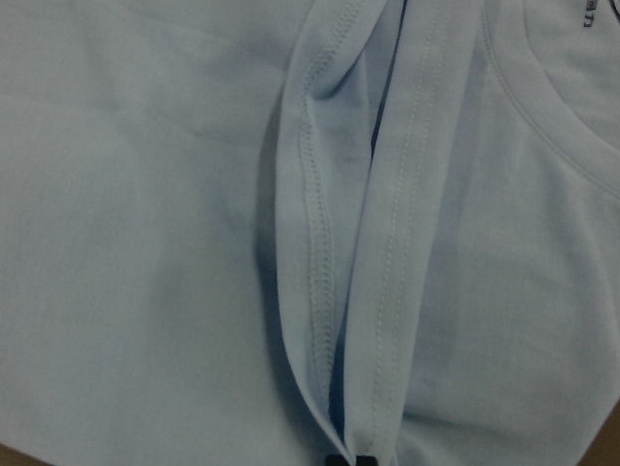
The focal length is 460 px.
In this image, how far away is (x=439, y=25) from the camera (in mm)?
201

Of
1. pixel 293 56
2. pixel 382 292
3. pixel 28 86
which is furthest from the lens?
pixel 28 86

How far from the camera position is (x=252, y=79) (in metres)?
0.208

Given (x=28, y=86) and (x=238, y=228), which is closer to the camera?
(x=238, y=228)

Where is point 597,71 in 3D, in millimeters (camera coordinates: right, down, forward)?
(123, -69, 196)

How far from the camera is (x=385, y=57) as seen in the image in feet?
0.664

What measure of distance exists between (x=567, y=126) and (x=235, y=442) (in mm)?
184

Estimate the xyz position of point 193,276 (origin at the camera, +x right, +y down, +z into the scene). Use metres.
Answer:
(-0.049, 0.018, 0.193)

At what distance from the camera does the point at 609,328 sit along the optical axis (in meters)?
0.175

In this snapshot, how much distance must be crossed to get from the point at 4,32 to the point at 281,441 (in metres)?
0.234

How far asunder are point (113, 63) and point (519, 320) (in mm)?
211

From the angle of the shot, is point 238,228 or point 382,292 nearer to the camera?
point 382,292

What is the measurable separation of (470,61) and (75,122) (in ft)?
0.585

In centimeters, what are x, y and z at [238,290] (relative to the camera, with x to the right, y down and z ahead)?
(-2.9, 2.4, 18.9)

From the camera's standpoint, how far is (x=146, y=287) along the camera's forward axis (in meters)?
0.191

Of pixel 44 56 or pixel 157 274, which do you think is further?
pixel 44 56

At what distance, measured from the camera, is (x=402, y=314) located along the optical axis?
0.562 feet

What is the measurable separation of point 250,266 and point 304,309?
32 millimetres

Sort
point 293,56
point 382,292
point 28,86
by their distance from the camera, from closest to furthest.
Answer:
point 382,292
point 293,56
point 28,86

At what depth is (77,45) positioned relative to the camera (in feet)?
0.727

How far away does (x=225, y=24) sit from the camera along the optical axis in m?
0.216

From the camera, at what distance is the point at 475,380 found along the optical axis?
6.92 inches

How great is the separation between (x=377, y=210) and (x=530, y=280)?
0.066 m
